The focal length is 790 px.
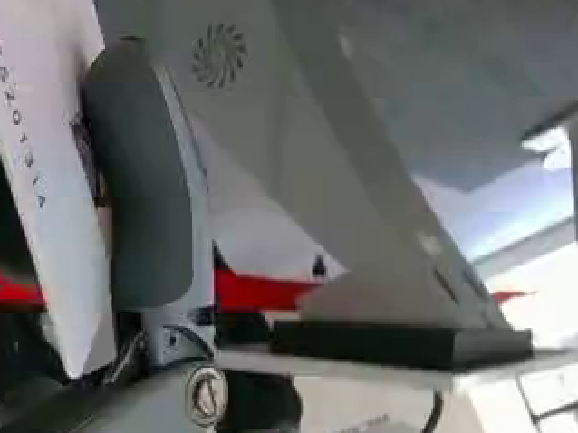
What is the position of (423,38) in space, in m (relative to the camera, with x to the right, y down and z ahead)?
(0.388, -0.534, 2.525)

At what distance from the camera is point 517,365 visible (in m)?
0.969

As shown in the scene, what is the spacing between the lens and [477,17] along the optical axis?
252.5 cm

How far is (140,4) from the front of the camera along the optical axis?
179.3cm

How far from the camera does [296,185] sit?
3.370ft

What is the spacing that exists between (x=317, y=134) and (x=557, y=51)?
7.258 ft

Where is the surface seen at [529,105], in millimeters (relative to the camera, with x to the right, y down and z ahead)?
(946, -441, 3443)

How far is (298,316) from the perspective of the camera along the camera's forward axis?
101.8cm

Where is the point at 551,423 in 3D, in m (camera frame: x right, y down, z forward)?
(1.709, 1.386, 5.561)

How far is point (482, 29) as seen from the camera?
2.611 meters

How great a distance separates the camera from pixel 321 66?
1.114 meters

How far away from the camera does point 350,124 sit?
1.075 metres

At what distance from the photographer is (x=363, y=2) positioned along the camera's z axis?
2.188 meters
